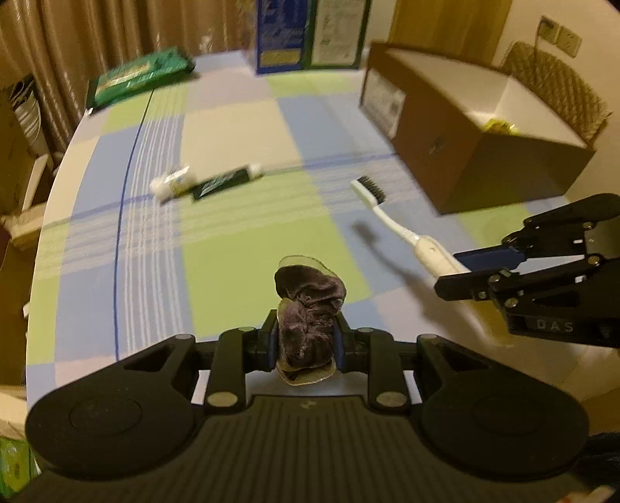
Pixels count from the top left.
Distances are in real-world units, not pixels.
| pixel (210, 198) to pixel (210, 59) dist | 445 mm |
| pixel (210, 198) observed depth | 288 mm |
| depth at pixel (495, 458) | 35 mm |
| camera-nearest of pixel (391, 73) and pixel (389, 373) | Pixel (389, 373) |
| farther item, pixel (210, 59) vs pixel (422, 221) | Pixel (210, 59) |
| Distance (pixel (495, 458), pixel (391, 73)) | 384 mm |
| depth to pixel (147, 302) | 215 mm |
